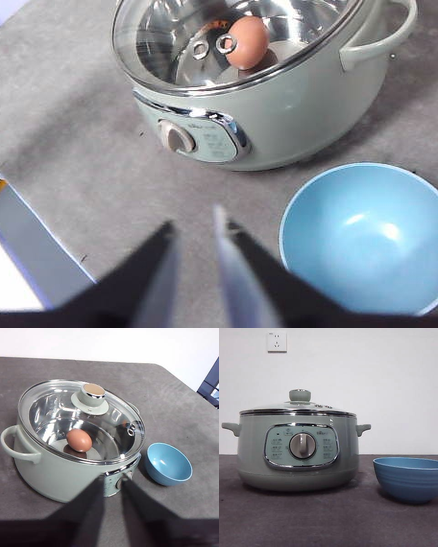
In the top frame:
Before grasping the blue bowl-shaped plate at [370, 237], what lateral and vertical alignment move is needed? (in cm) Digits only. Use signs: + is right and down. +13.6, +12.2
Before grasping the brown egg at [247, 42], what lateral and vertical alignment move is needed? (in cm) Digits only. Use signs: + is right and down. +4.5, -1.4
